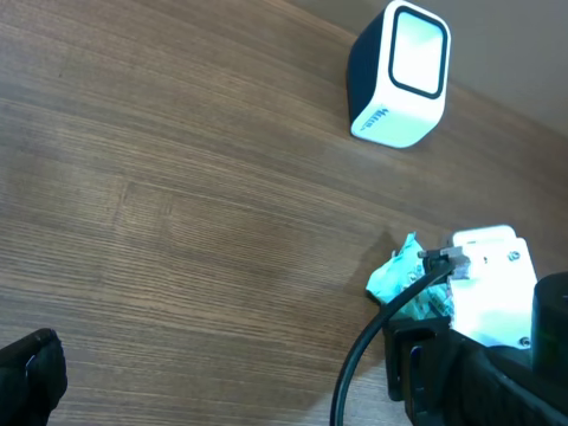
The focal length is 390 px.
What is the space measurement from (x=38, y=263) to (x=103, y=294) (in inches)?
1.87

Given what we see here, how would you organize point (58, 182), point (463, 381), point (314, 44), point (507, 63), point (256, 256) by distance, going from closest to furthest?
point (463, 381), point (58, 182), point (256, 256), point (314, 44), point (507, 63)

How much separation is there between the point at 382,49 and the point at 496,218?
259mm

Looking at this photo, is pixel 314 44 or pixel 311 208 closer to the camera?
pixel 311 208

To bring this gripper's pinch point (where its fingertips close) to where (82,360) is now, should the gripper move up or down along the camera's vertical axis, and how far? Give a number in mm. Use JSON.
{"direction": "down", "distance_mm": 62}

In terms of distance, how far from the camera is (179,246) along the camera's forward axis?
295 millimetres

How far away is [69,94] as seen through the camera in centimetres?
29.6

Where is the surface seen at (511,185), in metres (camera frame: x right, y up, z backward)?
(0.302, 0.037, -0.537)

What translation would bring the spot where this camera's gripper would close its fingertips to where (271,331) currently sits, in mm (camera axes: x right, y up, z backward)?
(-1, -61, -212)

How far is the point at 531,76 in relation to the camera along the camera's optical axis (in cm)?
55.0

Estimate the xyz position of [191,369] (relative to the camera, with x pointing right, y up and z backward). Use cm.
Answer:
(-6.7, -11.2, -26.8)

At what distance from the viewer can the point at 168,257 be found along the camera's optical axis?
288mm

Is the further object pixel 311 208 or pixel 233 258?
pixel 311 208

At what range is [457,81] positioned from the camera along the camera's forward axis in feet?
1.852

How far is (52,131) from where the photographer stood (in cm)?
27.9

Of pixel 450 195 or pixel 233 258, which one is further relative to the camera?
pixel 450 195

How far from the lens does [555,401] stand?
65 mm

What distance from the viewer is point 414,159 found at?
18.26 inches

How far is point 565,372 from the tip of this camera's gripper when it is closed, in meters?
0.138

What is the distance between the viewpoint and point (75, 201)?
0.269m

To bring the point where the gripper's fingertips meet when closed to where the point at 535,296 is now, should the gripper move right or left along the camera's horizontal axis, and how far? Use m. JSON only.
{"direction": "right", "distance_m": 0.117}

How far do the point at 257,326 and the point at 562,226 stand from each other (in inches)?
18.93

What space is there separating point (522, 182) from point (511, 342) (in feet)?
1.236

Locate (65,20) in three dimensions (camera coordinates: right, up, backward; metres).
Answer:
(-0.190, 0.168, -0.317)

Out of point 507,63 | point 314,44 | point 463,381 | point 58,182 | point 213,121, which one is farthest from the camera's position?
point 507,63

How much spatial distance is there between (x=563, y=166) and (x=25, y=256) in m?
0.714

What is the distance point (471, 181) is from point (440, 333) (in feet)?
0.977
